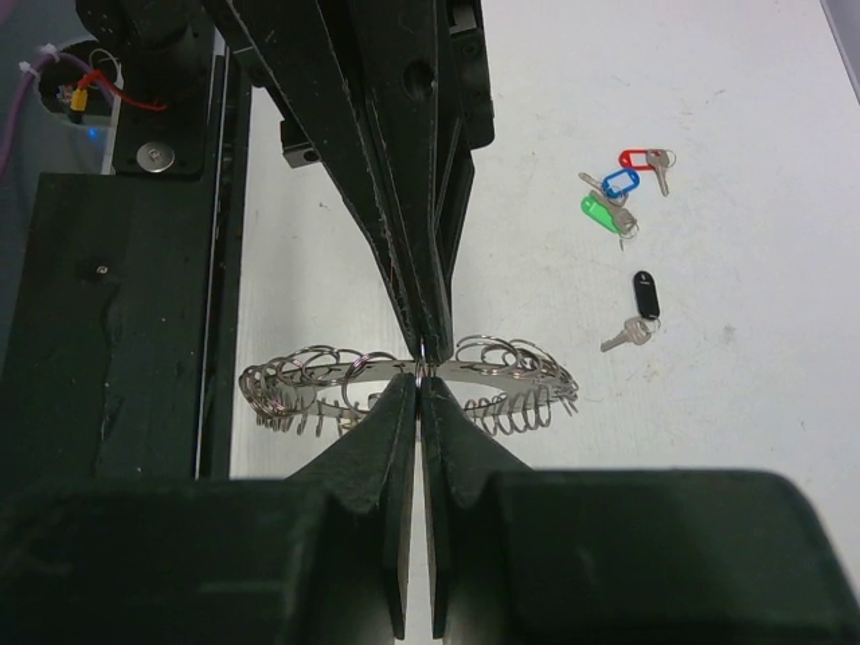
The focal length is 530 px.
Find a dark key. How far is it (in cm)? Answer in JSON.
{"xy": [642, 282], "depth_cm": 49.0}
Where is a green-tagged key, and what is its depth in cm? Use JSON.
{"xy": [593, 207], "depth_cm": 51.0}
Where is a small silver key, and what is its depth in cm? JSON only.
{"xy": [637, 332], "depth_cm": 47.5}
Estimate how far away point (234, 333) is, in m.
0.413
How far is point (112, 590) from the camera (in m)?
0.029
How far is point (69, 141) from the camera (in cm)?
43.9
